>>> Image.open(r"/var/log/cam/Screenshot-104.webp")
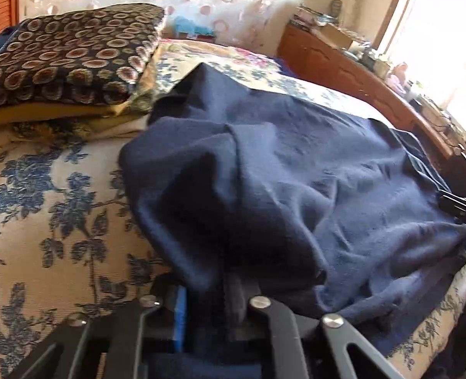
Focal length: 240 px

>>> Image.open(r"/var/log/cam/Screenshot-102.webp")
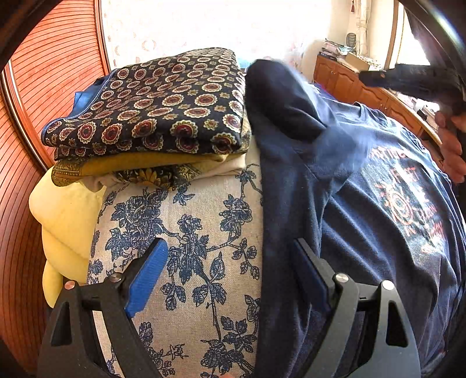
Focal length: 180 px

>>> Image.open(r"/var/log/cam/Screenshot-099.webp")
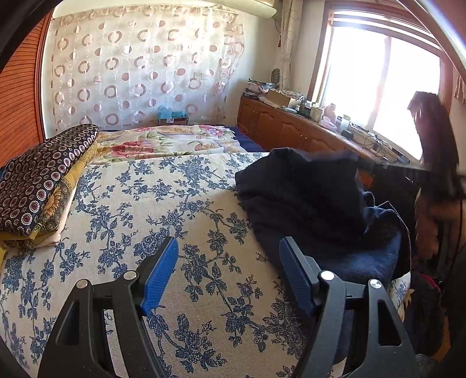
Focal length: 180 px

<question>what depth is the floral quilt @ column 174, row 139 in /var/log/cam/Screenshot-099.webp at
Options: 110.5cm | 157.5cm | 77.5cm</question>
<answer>110.5cm</answer>
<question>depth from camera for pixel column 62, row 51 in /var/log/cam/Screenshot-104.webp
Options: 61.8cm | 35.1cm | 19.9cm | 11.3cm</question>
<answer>11.3cm</answer>
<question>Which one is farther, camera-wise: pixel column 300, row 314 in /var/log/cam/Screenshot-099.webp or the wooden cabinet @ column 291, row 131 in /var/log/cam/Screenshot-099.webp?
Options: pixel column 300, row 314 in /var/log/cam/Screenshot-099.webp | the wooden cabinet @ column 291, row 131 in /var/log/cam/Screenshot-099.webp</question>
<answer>the wooden cabinet @ column 291, row 131 in /var/log/cam/Screenshot-099.webp</answer>
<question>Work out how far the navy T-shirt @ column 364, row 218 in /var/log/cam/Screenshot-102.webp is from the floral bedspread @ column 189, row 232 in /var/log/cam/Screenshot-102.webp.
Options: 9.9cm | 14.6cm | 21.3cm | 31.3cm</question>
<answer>14.6cm</answer>
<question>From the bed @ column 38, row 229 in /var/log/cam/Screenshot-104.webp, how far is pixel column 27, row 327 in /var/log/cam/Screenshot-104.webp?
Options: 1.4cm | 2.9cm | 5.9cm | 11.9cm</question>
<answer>5.9cm</answer>
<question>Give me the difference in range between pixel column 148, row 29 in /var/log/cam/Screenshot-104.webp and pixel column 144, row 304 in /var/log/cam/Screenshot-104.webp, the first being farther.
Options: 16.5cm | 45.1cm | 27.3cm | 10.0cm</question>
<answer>10.0cm</answer>
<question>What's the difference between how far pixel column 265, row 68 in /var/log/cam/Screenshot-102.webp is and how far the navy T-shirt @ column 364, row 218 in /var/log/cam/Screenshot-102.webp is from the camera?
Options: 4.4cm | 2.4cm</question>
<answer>4.4cm</answer>
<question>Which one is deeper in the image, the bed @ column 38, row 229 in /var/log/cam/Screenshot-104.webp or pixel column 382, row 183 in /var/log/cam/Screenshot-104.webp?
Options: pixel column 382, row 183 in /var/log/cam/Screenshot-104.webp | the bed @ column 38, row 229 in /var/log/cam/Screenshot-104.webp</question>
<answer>pixel column 382, row 183 in /var/log/cam/Screenshot-104.webp</answer>
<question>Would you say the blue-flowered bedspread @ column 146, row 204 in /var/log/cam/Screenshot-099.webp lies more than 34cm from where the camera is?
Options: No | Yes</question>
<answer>No</answer>
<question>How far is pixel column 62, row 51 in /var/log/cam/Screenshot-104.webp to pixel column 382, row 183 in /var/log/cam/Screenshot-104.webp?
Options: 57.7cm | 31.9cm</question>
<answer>31.9cm</answer>
